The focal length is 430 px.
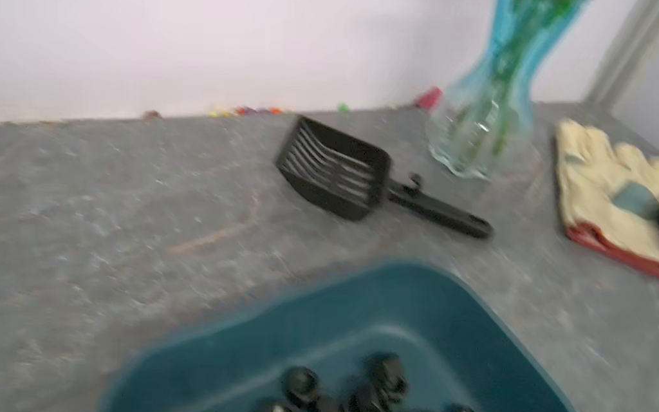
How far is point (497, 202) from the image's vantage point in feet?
1.661

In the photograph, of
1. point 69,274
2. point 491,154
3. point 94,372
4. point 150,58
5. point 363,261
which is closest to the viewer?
point 94,372

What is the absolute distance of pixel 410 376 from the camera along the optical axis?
0.320 metres

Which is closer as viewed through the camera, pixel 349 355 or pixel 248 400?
pixel 248 400

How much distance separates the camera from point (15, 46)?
16.00 inches

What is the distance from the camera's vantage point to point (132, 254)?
0.344 m

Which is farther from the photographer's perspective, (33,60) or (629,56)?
(629,56)

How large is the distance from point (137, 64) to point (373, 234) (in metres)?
0.311

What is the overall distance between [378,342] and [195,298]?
144 millimetres

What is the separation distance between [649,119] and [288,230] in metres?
0.637

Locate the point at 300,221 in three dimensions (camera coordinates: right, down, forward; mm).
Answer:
(-29, 14, 415)

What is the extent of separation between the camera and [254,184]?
0.439 metres

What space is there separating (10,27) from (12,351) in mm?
300

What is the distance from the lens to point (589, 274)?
0.451 metres

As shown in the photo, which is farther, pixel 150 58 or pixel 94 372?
pixel 150 58

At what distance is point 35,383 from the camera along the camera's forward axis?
0.258 meters

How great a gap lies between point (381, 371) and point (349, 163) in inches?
9.52

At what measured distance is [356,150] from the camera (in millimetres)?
486

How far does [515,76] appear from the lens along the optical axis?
47.2cm

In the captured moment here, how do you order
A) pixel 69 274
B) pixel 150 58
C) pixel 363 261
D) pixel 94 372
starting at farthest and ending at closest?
pixel 150 58, pixel 363 261, pixel 69 274, pixel 94 372

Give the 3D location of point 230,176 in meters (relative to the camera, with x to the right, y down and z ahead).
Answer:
(-0.103, -0.028, 0.439)

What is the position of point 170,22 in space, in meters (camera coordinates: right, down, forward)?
(-0.173, -0.185, 0.456)

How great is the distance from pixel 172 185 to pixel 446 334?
10.79 inches
